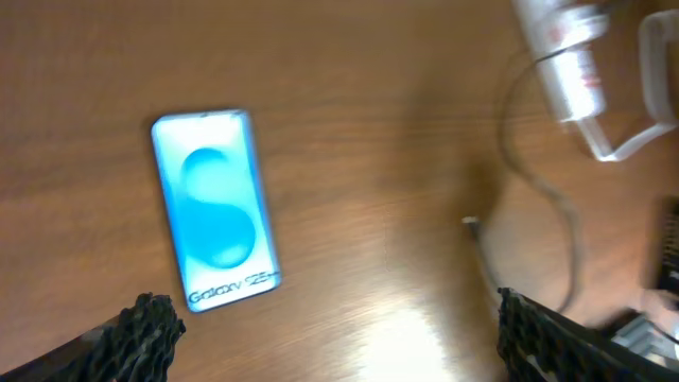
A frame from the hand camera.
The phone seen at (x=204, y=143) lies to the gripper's left.
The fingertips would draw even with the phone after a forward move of 21 centimetres.
